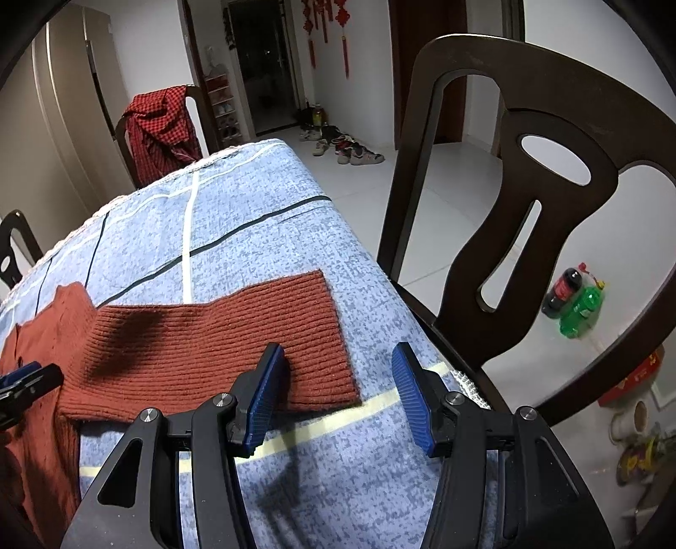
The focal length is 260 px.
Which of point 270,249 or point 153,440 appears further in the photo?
point 270,249

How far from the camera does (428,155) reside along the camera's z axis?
0.924ft

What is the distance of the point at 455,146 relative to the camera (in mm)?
2050

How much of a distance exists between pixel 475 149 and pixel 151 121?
254.6cm

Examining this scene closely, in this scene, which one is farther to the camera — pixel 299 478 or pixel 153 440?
pixel 299 478

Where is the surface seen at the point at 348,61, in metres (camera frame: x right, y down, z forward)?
(0.115, -1.822, 1.575)

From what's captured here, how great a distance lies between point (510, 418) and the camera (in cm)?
6.4

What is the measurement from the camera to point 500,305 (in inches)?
10.44

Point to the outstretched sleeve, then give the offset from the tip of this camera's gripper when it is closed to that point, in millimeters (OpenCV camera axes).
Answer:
[254, 334], offset (-45, -8, 5)

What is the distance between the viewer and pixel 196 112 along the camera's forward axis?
2.439 ft

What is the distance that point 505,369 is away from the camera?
0.770m

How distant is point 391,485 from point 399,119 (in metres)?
2.200

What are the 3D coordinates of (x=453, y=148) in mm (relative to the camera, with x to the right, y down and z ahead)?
(1117, -1254, 2018)

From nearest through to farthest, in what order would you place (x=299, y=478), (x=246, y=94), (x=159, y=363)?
1. (x=299, y=478)
2. (x=159, y=363)
3. (x=246, y=94)

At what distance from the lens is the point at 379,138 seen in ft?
6.210

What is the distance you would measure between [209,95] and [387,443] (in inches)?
121.09

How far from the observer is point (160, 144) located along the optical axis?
0.697 metres

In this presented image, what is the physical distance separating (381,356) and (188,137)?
3.289ft
